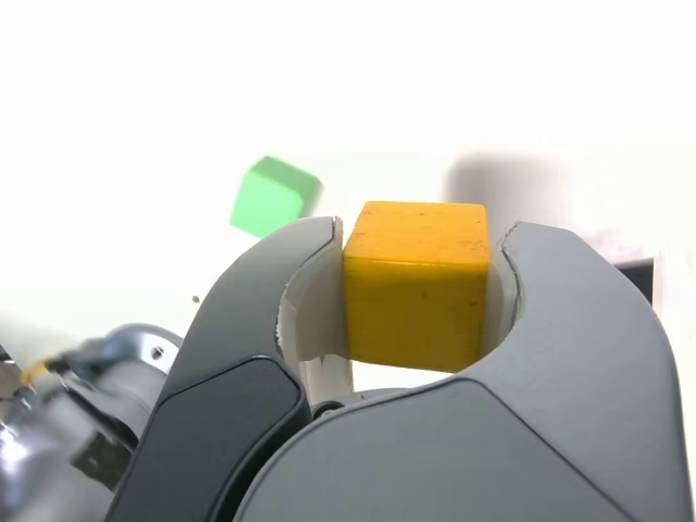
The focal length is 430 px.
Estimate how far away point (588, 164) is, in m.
0.247
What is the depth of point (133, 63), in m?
0.262
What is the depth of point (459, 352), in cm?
11.2
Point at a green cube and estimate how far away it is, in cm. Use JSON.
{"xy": [278, 193], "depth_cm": 24.7}
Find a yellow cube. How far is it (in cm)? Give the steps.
Location: (417, 258)
Edge pixels: (345, 285), (485, 288)
Apparent span = √((485 − 345)² + (288 − 285)²) = 140 px
Real span ≈ 3.4 cm
Distance = focal length × real span ÷ apparent span = 430 × 3.4 ÷ 140 = 10.4 cm
